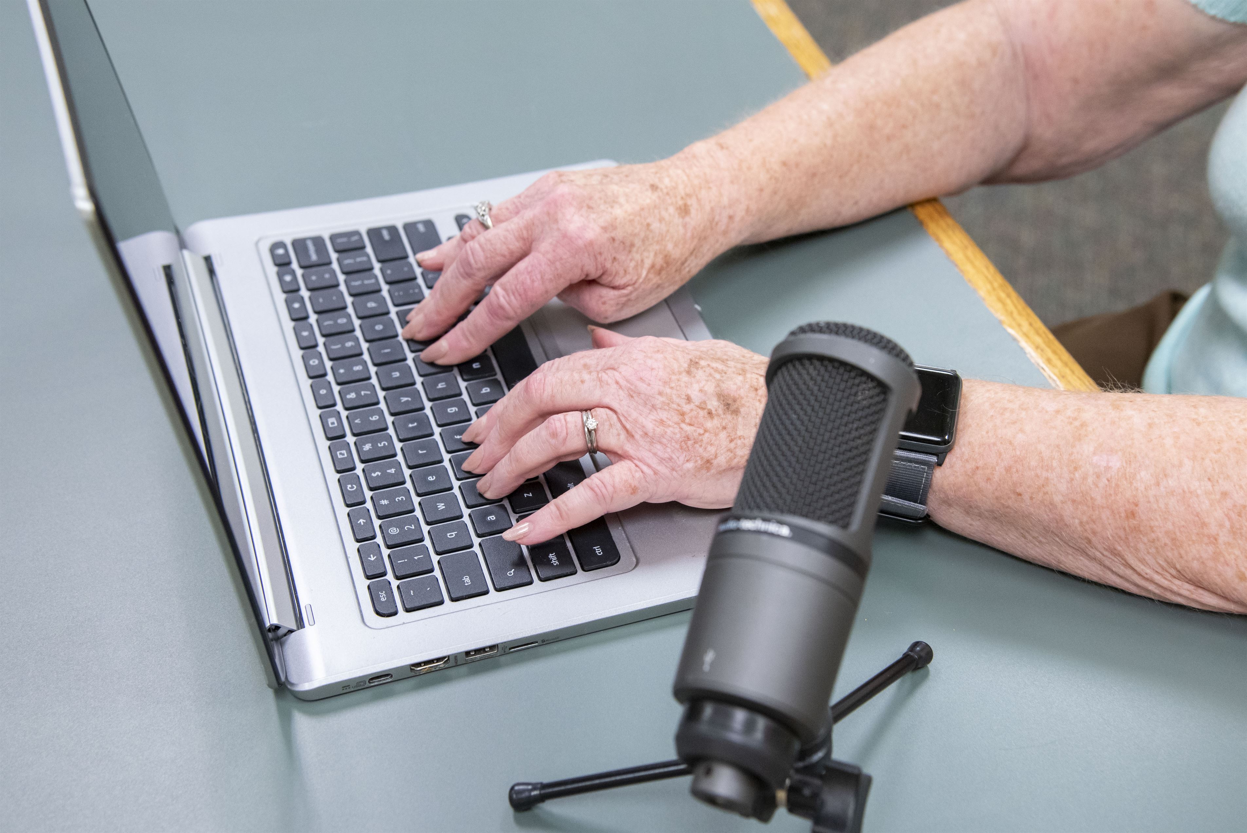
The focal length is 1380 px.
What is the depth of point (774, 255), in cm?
88.1
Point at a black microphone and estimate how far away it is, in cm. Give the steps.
Location: (791, 565)
Opposite edges: (720, 804), (854, 326)
Size in the image = √((854 − 720)² + (804 − 326)²) = 496 px
Actual size ≈ 18.6 cm
Depth = focal length × actual size ÷ size in the image = 1380 × 18.6 ÷ 496 = 51.8 cm
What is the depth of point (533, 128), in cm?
93.5
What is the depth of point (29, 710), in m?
0.654
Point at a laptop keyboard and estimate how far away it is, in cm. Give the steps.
Location: (414, 430)
Opposite edges: (317, 236), (493, 591)
Size in the image = √((493 − 317)² + (591 − 236)²) = 396 px
Actual size ≈ 21.5 cm
Depth = focal length × actual size ÷ size in the image = 1380 × 21.5 ÷ 396 = 74.9 cm
